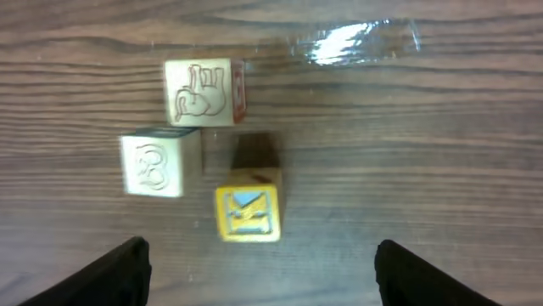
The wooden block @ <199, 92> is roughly 0.037 metres across.
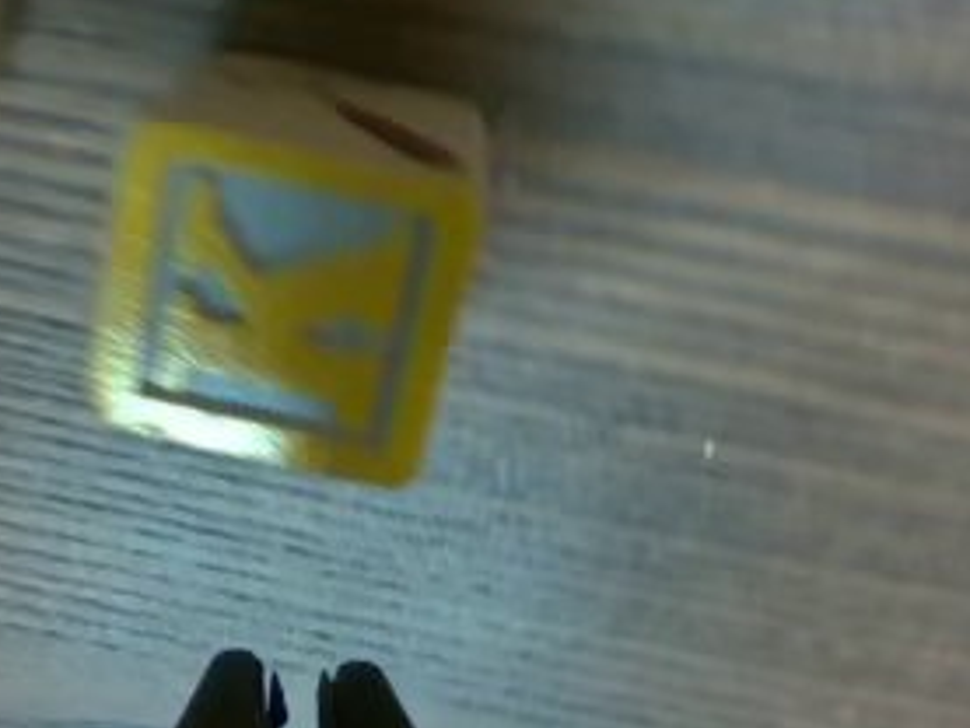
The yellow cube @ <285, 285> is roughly 0.030 metres across.
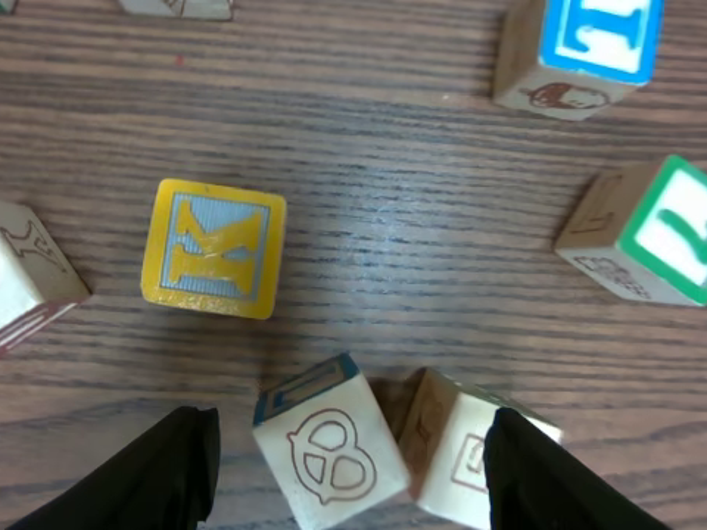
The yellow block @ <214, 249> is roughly 0.031 metres across.
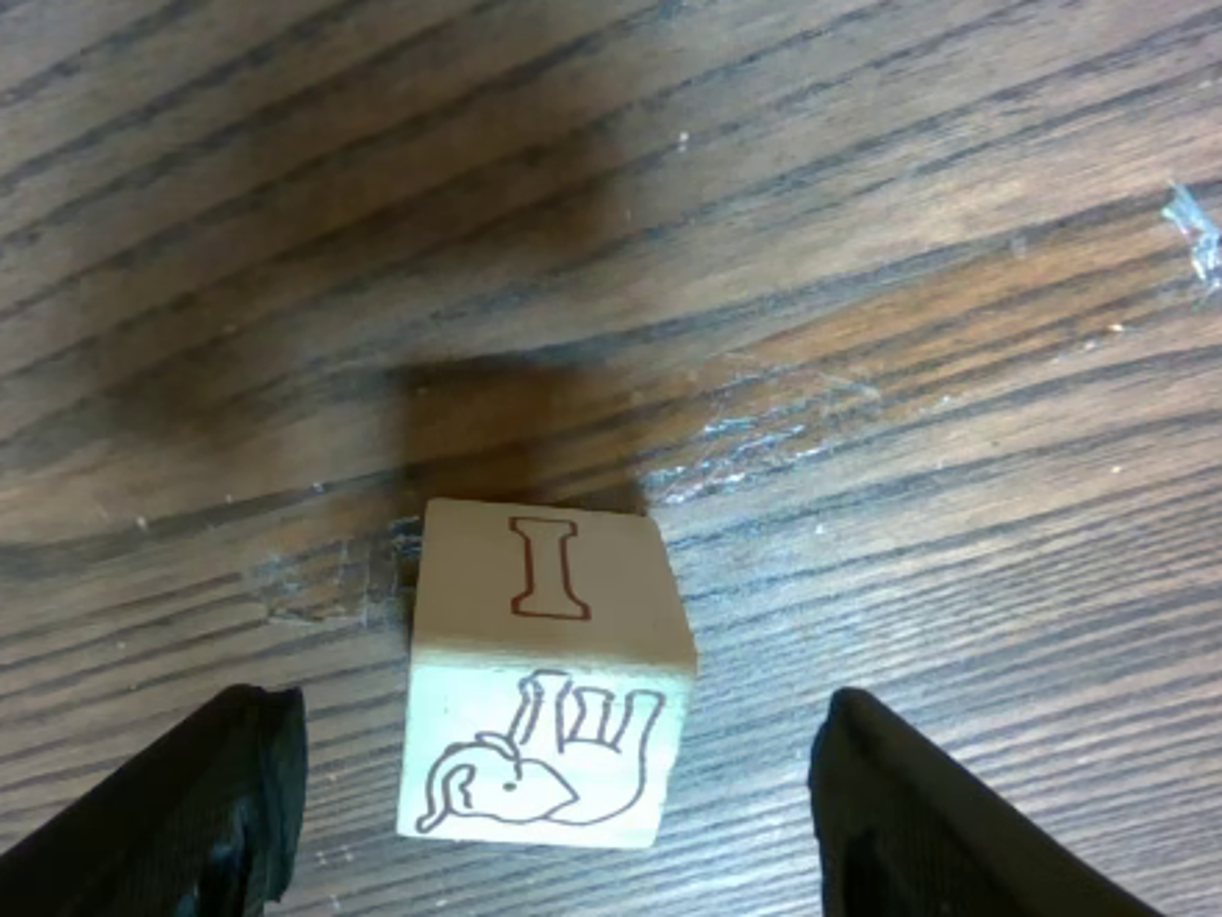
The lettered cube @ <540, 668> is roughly 0.030 metres across.
